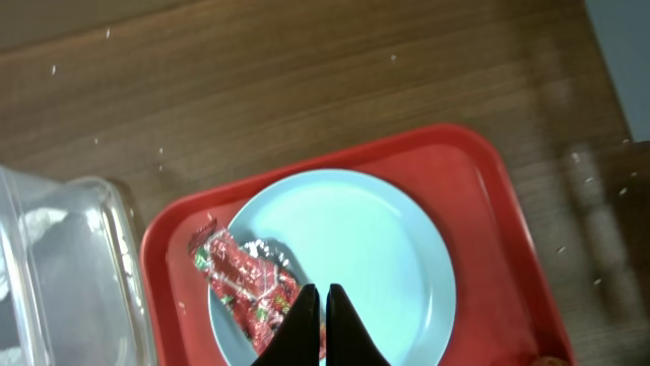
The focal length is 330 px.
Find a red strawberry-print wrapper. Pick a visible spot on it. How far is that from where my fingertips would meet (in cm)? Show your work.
Where the fingertips would meet: pixel (322, 301), depth ≈ 9.5 cm
Red strawberry-print wrapper: pixel (254, 284), depth ≈ 25.7 cm
Forward = object depth - fingertip depth = 25.7 - 9.5 = 16.2 cm
Right of the fingertips ≈ -5.4 cm
Down from the fingertips ≈ 4.4 cm
Distance = sqrt(forward^2 + right^2 + down^2) = sqrt(16.2^2 + (-5.4)^2 + 4.4^2) = 17.6 cm
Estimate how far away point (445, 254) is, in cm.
24.9
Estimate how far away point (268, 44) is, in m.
0.299
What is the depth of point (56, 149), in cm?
29.3
